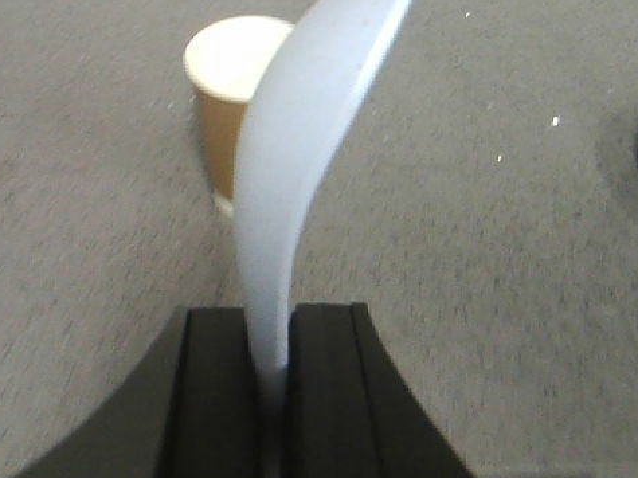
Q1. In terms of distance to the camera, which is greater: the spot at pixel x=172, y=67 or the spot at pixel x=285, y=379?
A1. The spot at pixel x=172, y=67 is the farther one.

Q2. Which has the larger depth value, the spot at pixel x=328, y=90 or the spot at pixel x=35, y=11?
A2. The farther one is the spot at pixel x=35, y=11.

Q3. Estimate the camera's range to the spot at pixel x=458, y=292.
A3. Close to 481 millimetres.

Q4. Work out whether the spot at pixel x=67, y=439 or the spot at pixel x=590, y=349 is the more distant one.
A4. The spot at pixel x=590, y=349 is the farther one.

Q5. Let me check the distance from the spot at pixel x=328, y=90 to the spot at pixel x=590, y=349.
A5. Estimated: 420 millimetres.

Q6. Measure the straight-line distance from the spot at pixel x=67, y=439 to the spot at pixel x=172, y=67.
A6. Straight line: 588 millimetres.

